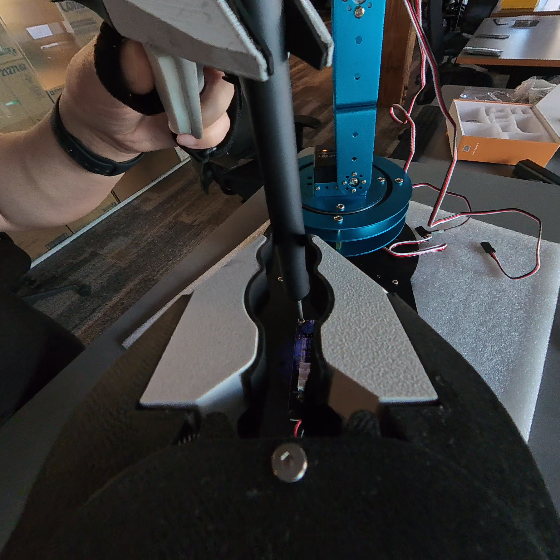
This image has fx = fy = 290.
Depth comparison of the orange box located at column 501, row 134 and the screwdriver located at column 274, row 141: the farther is the orange box.
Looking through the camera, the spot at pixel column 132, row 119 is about 18.4 centimeters away.
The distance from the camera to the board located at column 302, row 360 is 19.8 centimeters.
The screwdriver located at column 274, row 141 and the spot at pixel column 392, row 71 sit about 350.2 centimeters from each other.
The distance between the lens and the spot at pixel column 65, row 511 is 5.3 centimeters.
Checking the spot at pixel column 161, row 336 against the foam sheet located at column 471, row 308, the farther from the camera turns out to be the foam sheet located at column 471, row 308.
